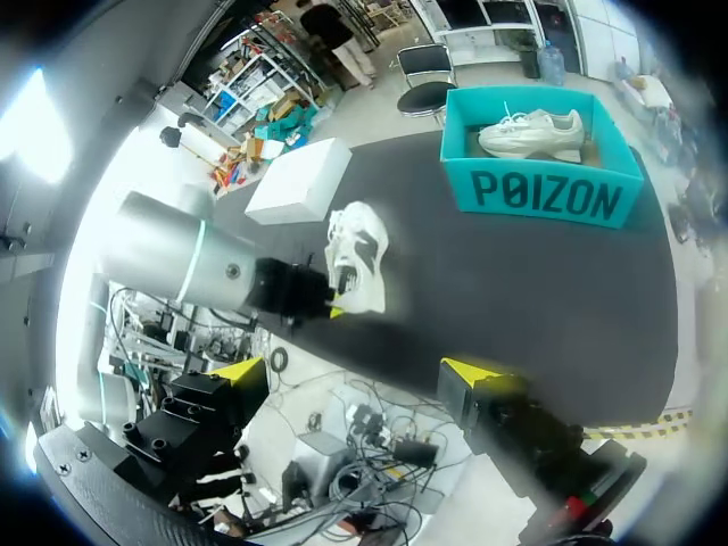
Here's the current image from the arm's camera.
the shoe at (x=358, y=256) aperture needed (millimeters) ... 118
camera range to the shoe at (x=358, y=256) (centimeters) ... 46.8
